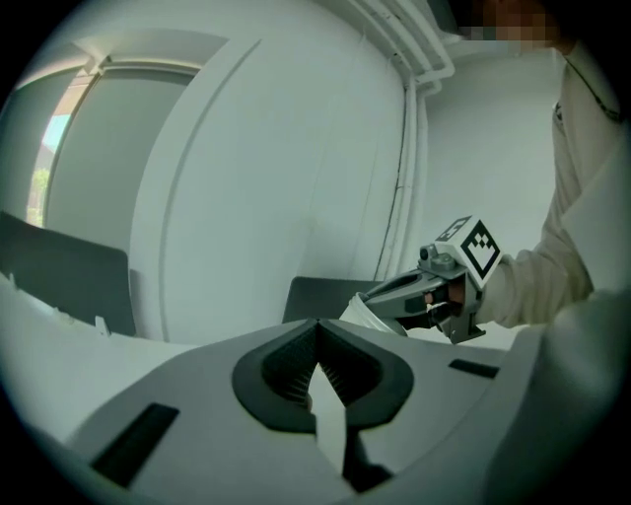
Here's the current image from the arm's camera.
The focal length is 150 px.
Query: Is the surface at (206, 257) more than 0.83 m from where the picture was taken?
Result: no
